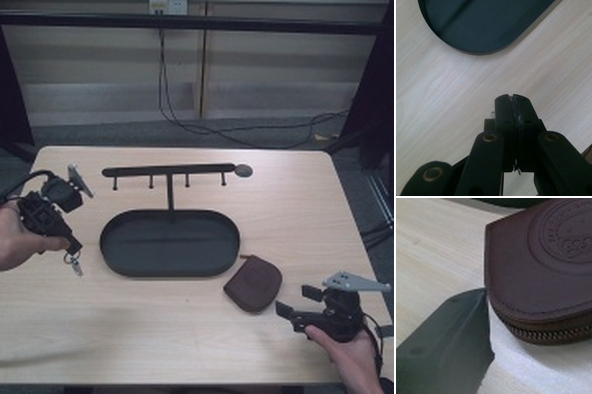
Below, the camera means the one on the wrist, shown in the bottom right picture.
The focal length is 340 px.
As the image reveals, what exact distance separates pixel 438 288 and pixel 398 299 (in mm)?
28

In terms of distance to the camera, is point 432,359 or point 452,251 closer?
point 432,359

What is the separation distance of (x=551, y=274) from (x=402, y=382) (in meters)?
0.099

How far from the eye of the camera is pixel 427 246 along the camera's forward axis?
9.99 inches

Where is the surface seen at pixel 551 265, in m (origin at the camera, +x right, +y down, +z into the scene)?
(0.027, -0.015, 0.159)

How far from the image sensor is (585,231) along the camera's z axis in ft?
0.535

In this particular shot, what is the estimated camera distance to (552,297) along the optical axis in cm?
14.8

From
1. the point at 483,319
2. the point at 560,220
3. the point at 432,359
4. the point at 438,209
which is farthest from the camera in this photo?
the point at 438,209

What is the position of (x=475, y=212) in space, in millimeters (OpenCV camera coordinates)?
(-13, -61, 255)

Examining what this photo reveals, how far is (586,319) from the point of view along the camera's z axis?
143 mm

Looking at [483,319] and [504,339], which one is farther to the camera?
[504,339]

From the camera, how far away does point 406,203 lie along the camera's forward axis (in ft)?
0.986

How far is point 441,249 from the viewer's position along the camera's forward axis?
24.5 cm

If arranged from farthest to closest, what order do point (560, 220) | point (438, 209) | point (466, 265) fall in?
point (438, 209)
point (466, 265)
point (560, 220)

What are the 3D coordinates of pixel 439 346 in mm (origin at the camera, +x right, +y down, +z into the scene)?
(-10, 10, 73)

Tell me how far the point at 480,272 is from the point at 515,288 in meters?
0.061

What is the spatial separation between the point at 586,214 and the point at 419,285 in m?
0.119

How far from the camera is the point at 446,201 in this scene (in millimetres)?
278

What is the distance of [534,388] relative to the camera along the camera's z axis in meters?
0.158

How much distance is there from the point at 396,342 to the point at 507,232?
9.1 cm

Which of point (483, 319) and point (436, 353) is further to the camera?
point (483, 319)

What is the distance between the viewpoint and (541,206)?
0.615ft

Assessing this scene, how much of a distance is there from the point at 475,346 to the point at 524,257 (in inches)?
3.45
